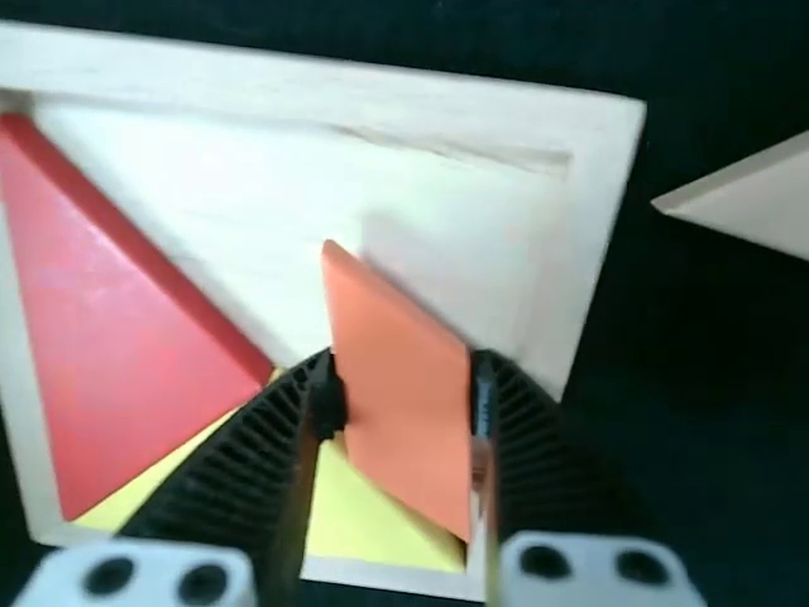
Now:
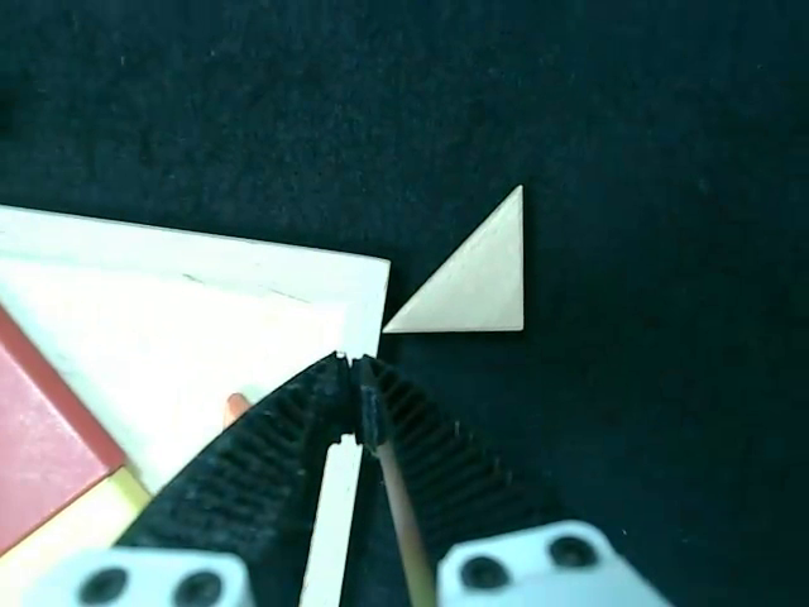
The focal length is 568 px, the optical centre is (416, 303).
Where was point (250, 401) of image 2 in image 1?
[481, 314]
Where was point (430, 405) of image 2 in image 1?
on the gripper
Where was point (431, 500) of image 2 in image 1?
on the gripper
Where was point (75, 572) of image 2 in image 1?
on the gripper
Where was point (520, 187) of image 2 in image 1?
out of view
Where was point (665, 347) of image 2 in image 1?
out of view
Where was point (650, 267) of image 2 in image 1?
out of view
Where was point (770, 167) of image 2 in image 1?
out of view
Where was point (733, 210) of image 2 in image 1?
out of view
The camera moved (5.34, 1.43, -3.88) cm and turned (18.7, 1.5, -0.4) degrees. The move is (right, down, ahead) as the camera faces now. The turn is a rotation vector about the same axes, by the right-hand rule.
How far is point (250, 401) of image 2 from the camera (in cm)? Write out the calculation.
In image 1: (481, 314)
Lens distortion: small
Corrected for the turn = (481, 314) rotated by (-18.7, -1.5, 0.4) degrees = (469, 508)
Disparity in x = 469 − 250 = 219 px
Pixels from centre = 469 − 416 = 53 px
Depth = (focal length × move right − pixels from centre × move ahead) ÷ disparity = (568 × 5.34 − 53 × (-3.88)) ÷ 219 = (3033.12 − (-205.64)) ÷ 219 = 3238.76 ÷ 219 = 14.8 cm
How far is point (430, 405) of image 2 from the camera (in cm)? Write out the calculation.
In image 1: it moves with the camera, so can't triangulate
Depth ≈ 11.3 cm
